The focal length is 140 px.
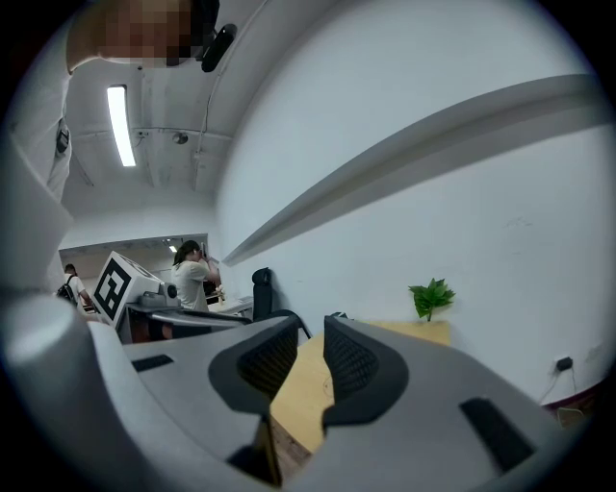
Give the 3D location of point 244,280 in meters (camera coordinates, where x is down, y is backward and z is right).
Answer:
(0.586, -2.205, -1.056)

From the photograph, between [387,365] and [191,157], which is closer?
[387,365]

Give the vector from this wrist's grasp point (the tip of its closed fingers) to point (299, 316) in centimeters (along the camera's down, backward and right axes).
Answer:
(58.8, -109.3, -8.3)

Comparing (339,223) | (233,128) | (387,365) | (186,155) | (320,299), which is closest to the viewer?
(387,365)

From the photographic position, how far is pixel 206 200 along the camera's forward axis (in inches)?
119.17

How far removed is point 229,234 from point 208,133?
5.306 ft

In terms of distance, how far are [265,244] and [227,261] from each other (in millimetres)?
1854

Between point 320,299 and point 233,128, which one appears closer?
point 320,299

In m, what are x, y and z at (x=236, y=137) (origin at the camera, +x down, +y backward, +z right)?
(-1.577, -1.731, -1.092)

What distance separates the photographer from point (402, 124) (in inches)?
14.83

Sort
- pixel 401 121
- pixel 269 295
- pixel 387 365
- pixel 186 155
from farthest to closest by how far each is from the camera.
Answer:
pixel 186 155 > pixel 269 295 > pixel 401 121 > pixel 387 365

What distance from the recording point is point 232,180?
1.837 meters

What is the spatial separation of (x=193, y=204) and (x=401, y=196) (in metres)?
3.947

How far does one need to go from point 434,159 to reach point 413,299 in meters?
0.611

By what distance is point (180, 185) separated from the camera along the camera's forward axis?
266.5 cm

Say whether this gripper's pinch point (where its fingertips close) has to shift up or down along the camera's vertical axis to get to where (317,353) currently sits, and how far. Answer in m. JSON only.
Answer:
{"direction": "down", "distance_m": 0.436}

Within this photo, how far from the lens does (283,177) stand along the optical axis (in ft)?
2.981

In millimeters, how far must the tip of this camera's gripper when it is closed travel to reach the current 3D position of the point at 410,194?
671

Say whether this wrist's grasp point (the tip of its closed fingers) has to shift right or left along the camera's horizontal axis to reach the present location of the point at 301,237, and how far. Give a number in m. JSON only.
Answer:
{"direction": "left", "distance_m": 0.055}

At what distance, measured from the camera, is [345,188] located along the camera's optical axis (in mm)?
771

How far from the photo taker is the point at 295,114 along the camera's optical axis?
77.6 centimetres

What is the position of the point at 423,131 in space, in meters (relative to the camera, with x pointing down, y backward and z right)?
(-0.431, -0.383, 0.429)

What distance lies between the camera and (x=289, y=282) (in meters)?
1.262

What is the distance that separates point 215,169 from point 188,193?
1.078 metres

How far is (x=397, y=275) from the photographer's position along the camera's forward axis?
606mm

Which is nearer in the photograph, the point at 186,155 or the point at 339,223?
the point at 339,223

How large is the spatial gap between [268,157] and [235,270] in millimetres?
2255
